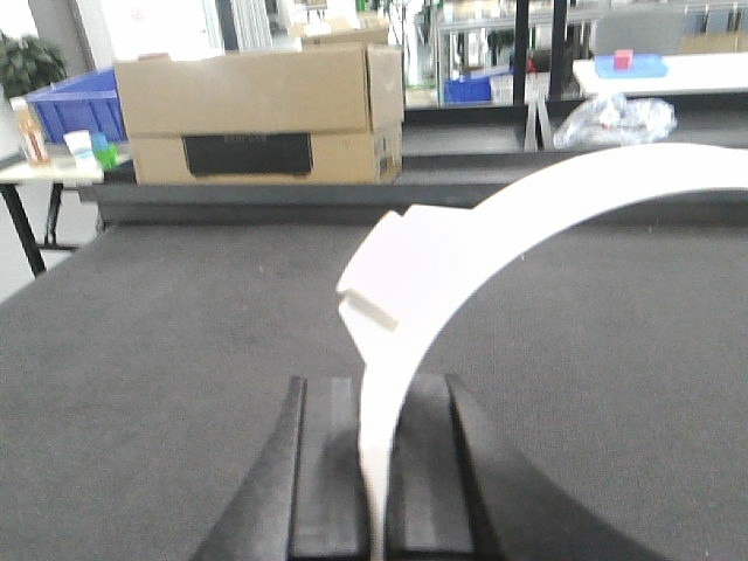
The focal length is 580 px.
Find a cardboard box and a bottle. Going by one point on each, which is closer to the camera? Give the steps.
Cardboard box: pixel (312, 116), depth: about 97.7 cm
Bottle: pixel (29, 129), depth: about 167.7 cm
Depths: 97.7 < 167.7
Answer: cardboard box
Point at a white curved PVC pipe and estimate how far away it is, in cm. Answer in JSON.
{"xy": [422, 262], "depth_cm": 10.8}
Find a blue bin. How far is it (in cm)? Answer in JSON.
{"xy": [84, 102], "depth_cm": 170.6}
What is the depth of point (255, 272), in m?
0.900
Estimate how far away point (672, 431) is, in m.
0.538
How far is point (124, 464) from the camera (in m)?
0.565
